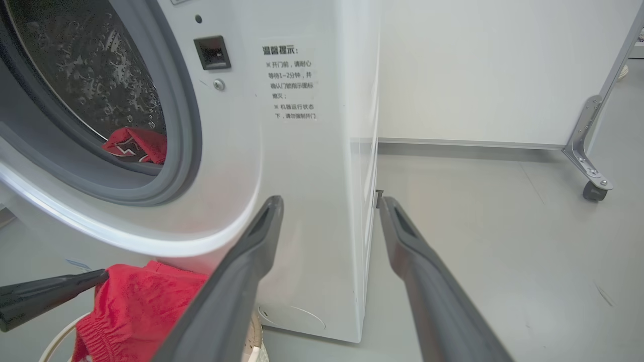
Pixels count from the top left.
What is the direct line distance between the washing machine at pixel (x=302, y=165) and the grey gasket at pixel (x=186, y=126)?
Around 10.0 cm.
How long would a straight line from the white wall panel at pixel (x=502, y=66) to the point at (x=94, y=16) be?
Around 87.1 cm.
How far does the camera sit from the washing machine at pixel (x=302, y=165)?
Around 18.0 cm.
